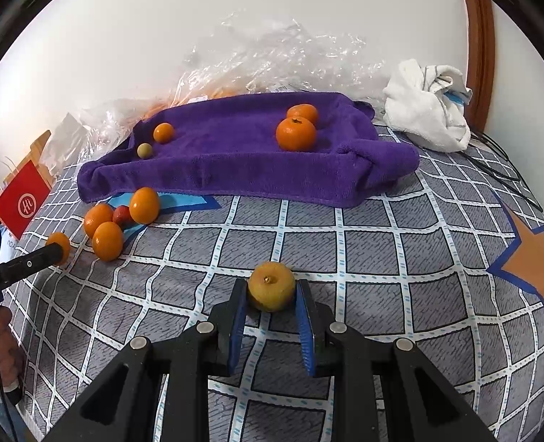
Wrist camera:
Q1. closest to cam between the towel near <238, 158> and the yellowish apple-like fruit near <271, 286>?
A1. yellowish apple-like fruit

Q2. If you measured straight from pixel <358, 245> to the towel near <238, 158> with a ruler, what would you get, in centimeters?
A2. 11.4

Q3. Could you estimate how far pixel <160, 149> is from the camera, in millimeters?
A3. 291

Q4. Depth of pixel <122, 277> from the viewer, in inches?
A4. 5.7

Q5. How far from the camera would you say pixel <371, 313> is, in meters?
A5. 0.108

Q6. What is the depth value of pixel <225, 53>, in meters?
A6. 0.359

